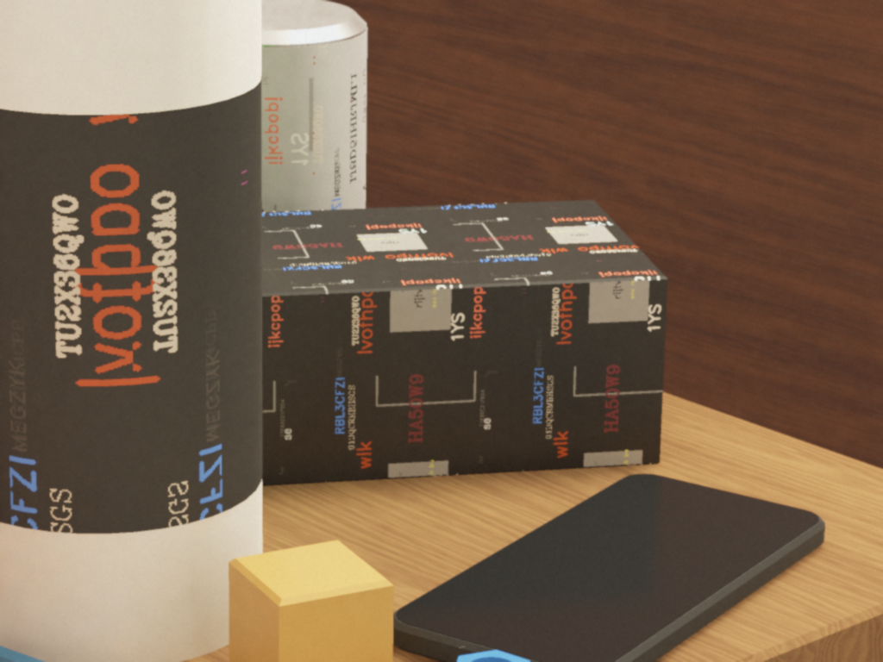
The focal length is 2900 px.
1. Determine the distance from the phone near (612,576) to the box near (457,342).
Approx. 11.6 cm
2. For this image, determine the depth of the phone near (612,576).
Approx. 83.4 cm
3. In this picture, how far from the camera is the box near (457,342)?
Approx. 91.8 cm
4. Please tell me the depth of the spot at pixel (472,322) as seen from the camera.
Approx. 91.7 cm
